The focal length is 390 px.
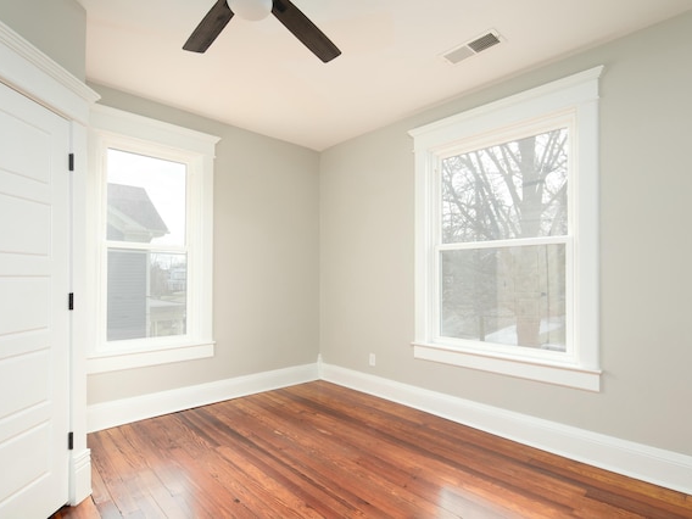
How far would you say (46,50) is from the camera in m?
2.11

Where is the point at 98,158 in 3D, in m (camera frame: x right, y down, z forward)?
(-2.09, -0.85, 3.33)

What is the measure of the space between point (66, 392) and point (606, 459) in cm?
335

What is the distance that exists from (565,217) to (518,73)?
1.20 m

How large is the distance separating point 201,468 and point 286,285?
2.30 meters

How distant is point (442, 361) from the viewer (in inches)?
139

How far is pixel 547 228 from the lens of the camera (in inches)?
118

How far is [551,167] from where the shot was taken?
117 inches

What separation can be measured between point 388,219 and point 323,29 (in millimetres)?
1992

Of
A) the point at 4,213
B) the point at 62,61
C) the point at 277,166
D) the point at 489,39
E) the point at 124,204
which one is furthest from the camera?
the point at 277,166

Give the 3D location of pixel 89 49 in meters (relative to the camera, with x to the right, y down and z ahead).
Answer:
(-1.80, -1.48, 2.77)

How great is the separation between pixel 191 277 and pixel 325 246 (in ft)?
5.36

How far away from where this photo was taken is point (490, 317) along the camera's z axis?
3.32 m

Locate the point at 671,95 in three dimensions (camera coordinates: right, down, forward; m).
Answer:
(2.03, -1.02, 2.36)

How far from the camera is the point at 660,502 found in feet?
7.00

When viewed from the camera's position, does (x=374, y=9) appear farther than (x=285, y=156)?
No

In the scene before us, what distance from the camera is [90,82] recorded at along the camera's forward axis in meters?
3.24

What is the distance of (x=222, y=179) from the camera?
4078mm

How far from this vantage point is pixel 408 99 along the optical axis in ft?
11.5

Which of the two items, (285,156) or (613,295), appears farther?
(285,156)

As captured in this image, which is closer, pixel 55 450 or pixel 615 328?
pixel 55 450

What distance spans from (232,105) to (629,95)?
3.19 metres

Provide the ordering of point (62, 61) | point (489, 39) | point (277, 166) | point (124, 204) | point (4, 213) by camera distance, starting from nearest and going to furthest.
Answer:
point (4, 213), point (62, 61), point (489, 39), point (124, 204), point (277, 166)
